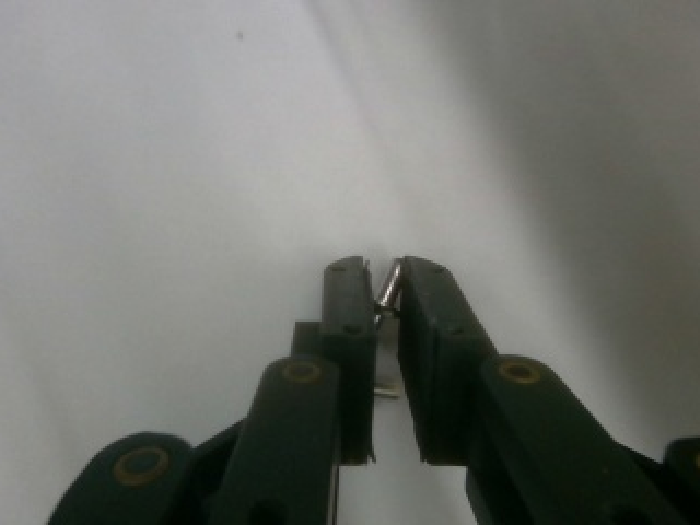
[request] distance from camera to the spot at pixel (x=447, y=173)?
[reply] about 11.5 cm
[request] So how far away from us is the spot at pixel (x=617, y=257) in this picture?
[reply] about 11.6 cm
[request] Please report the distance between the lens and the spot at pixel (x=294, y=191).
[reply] about 11.3 cm
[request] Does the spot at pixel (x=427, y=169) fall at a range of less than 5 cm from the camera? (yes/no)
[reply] no
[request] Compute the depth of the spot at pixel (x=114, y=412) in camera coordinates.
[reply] about 10.8 cm
